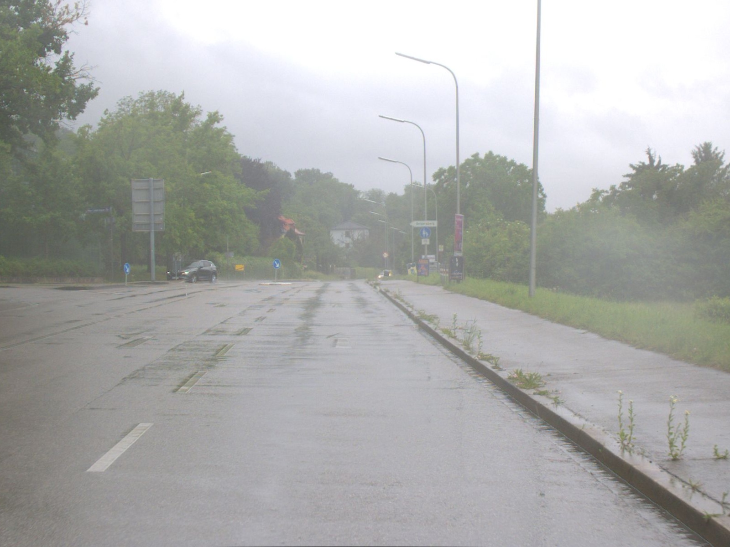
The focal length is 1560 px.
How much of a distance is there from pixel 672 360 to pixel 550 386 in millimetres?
3163

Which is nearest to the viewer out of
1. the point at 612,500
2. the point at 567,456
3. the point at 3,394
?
the point at 612,500

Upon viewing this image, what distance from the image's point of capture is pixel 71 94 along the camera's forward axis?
55650 millimetres

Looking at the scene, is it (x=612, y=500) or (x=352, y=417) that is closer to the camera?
(x=612, y=500)

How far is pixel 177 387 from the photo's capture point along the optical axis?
17.0 meters

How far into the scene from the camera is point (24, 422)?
13.6 m

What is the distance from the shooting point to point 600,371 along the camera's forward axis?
17866 millimetres

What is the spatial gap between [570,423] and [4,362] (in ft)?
30.9

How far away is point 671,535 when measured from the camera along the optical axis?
847cm

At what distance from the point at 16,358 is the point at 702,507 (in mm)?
14236

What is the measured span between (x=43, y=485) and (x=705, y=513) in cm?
414

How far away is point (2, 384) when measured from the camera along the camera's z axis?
17.1 meters

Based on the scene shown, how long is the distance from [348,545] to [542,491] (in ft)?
7.54

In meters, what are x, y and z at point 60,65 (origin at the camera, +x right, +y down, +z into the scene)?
(-9.32, -6.31, 47.65)

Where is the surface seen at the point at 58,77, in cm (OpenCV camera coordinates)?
(-947, -603, 4814)

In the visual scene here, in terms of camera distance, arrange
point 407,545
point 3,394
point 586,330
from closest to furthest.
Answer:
point 407,545, point 3,394, point 586,330

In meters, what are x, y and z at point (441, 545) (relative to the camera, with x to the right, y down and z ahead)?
(0.39, 1.39, 8.04)

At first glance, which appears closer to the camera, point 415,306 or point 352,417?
point 352,417

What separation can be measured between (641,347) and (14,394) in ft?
30.4

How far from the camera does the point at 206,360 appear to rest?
21.1 metres

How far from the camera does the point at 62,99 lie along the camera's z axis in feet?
188

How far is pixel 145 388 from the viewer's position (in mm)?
16957

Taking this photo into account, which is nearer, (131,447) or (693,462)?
(693,462)
